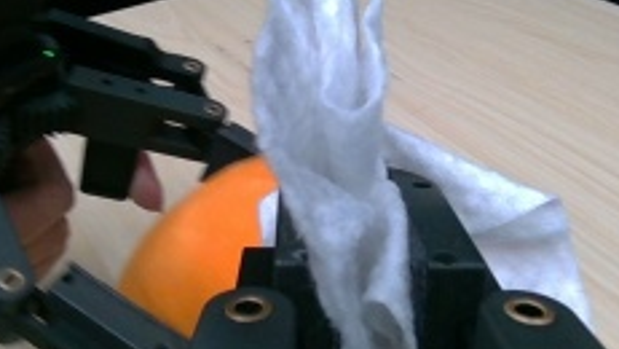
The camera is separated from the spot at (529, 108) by 0.389 m.
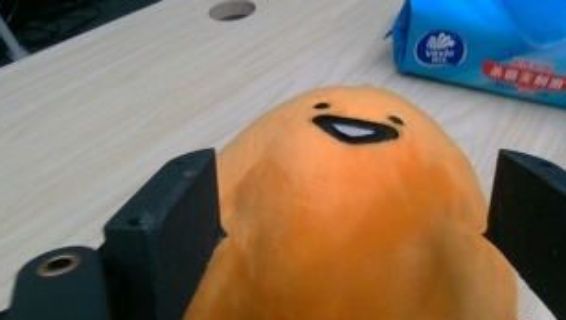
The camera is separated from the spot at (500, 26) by 0.251 m.
